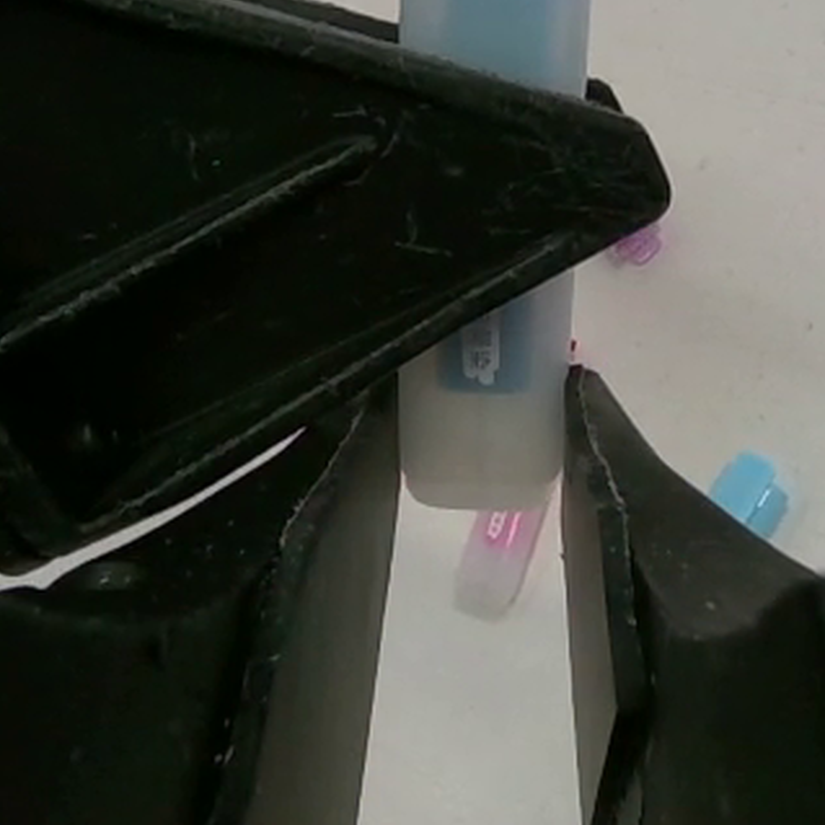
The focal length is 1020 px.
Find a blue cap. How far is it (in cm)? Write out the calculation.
Position in the image: (746, 490)
Edges: (722, 469), (786, 514)
Span in the image = √((786 - 722)² + (514 - 469)²) = 78 px
Physical span ≈ 2.5 cm
Distance = focal length · physical span / span in the image = 1020 · 2.5 / 78 = 32.7 cm
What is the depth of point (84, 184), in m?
0.108
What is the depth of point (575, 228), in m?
0.121
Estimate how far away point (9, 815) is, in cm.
4.5
